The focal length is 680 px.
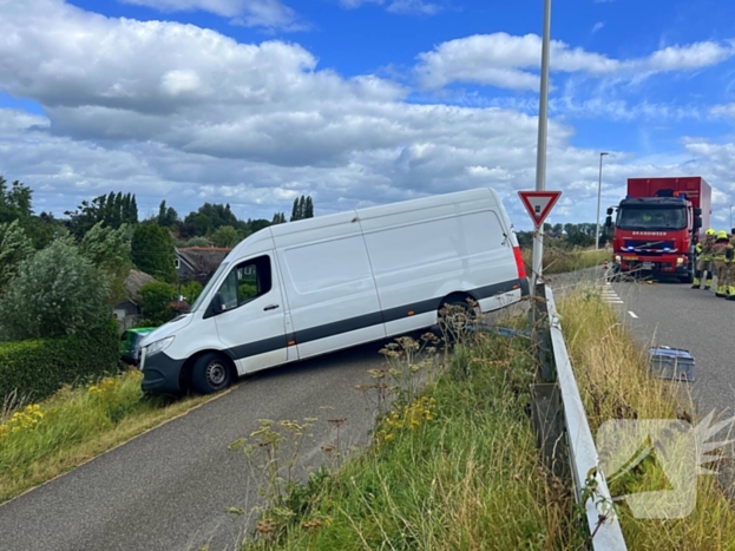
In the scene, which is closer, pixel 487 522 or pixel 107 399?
pixel 487 522

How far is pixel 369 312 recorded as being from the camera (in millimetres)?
10750

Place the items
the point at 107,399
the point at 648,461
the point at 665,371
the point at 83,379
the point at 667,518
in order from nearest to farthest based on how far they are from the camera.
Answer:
the point at 667,518 < the point at 648,461 < the point at 665,371 < the point at 107,399 < the point at 83,379

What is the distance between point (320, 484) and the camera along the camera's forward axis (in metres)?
4.55

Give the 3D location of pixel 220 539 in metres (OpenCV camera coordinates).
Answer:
(-1.05, 1.89, 4.85)

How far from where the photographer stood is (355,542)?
3721 mm

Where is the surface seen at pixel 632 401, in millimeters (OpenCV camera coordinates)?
(1944, 925, 4963)

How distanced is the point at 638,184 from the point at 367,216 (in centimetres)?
1855

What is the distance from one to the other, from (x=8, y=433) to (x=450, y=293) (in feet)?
21.3

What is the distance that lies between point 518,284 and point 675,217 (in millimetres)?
14463

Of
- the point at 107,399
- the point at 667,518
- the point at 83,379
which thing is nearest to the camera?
the point at 667,518

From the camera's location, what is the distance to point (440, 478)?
397 cm

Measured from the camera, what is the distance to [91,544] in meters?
5.18

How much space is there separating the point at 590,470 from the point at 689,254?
23.1 m

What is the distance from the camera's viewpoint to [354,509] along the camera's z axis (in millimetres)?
4176

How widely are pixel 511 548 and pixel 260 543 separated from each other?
5.31ft

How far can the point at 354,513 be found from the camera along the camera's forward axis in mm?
4125

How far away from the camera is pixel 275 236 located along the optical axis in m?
10.7

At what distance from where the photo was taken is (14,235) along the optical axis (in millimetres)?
32265

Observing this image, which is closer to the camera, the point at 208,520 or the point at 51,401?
the point at 208,520

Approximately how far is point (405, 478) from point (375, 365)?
20.4 ft

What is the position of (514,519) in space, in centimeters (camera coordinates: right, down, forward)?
(70, 116, 323)

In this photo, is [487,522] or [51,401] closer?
[487,522]
